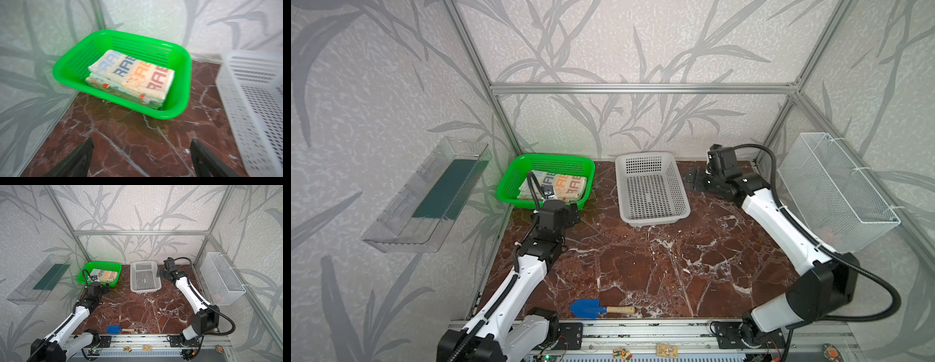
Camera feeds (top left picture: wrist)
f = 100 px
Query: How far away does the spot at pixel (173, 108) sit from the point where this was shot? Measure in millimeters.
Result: About 220 mm
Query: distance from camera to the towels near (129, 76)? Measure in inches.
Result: About 12.8 in
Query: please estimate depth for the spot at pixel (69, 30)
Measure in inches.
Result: About 13.5 in
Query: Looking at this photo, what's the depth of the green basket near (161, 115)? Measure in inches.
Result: About 8.1 in
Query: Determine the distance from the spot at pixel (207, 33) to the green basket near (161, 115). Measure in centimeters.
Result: About 40.2 cm
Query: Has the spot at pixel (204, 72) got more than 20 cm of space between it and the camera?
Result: Yes
